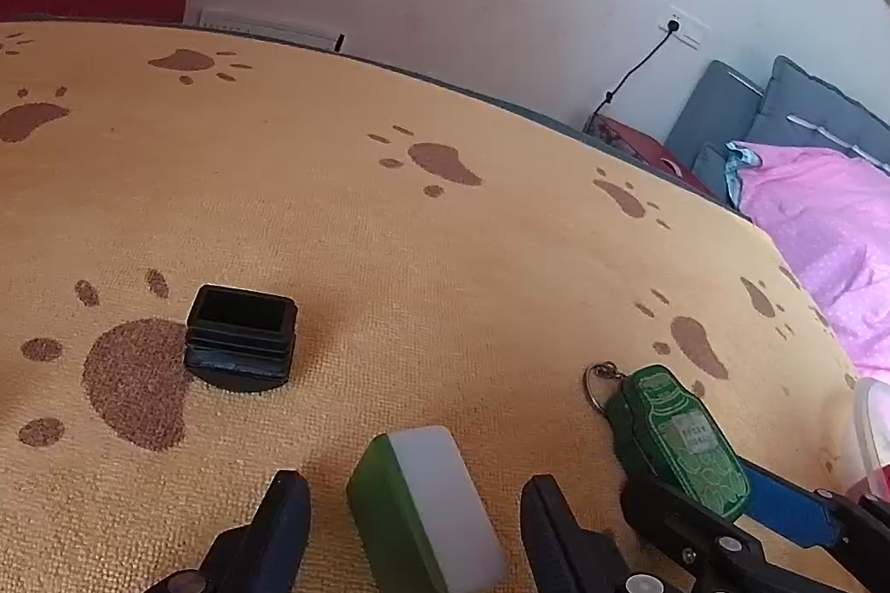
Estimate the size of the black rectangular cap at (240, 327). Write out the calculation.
Actual size ≈ 2.8 cm
Edge pixels: (232, 391), (246, 290)
Apparent size = √((246 − 232)² + (391 − 290)²) = 102 px
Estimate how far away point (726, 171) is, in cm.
132.8
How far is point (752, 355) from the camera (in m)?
0.266
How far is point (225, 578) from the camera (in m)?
0.079
